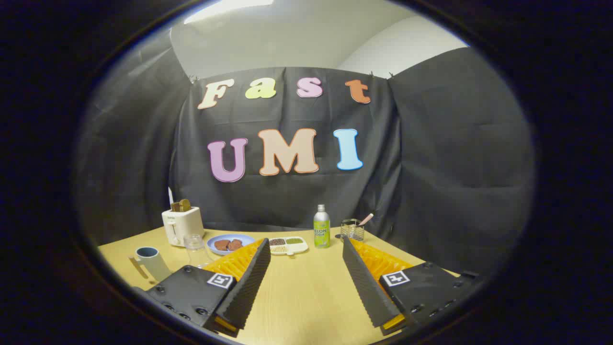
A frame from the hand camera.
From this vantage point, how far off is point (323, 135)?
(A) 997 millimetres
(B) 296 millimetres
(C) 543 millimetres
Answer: (A)
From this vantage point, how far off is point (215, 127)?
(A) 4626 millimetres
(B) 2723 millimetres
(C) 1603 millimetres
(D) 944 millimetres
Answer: (D)
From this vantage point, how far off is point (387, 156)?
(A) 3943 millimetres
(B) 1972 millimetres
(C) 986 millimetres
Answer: (C)
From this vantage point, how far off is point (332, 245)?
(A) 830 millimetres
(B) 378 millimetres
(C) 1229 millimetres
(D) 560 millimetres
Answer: (D)
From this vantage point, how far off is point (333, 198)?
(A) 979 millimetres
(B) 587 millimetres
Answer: (A)
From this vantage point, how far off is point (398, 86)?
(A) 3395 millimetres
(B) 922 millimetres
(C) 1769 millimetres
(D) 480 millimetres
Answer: (B)
